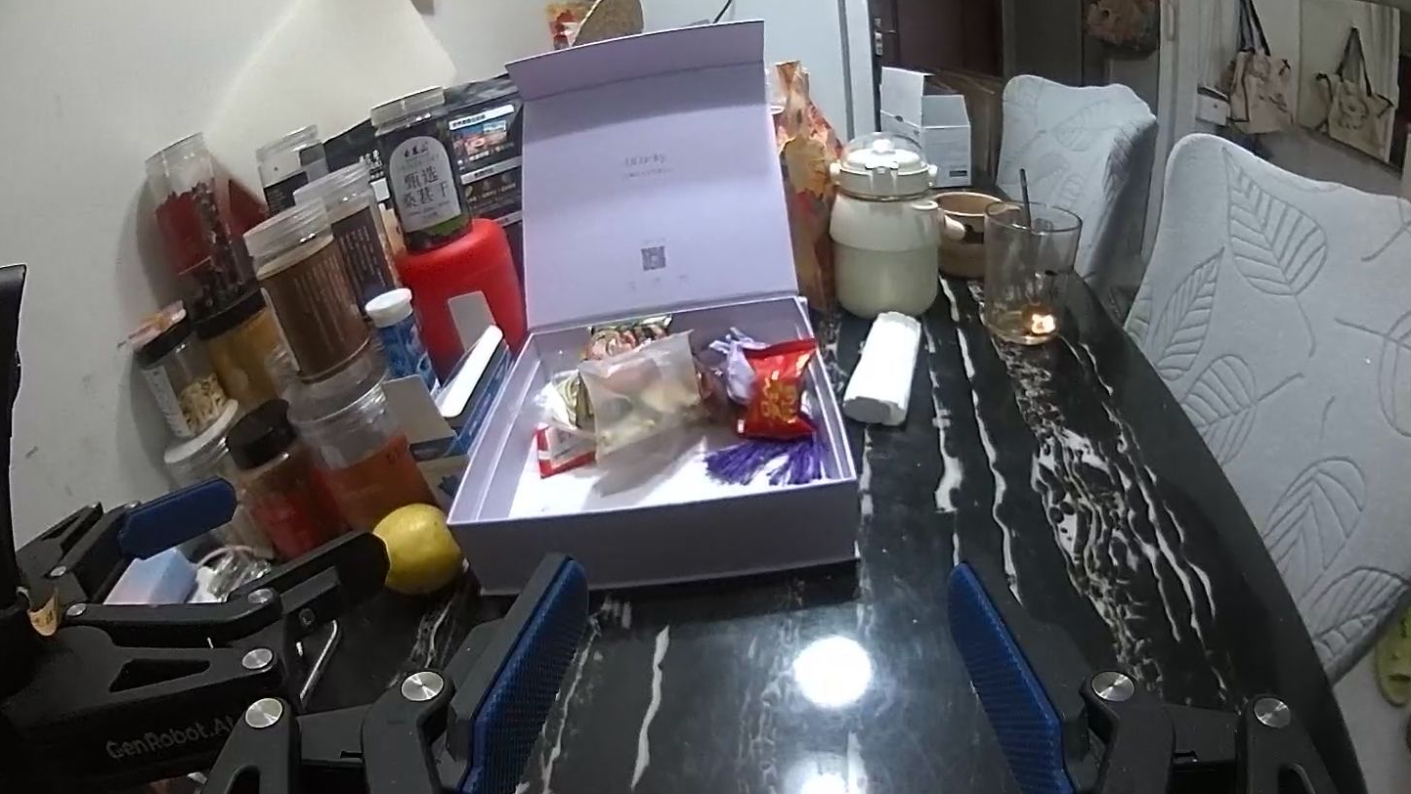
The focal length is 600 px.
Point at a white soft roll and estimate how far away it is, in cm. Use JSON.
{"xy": [883, 370], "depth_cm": 44.1}
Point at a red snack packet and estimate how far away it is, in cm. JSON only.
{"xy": [778, 389], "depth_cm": 39.1}
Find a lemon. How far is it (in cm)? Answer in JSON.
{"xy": [421, 548], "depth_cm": 29.4}
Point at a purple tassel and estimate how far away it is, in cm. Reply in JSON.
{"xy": [771, 463], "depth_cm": 39.1}
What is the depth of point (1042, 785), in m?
0.07
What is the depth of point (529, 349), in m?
0.45
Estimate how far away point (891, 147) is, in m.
0.47
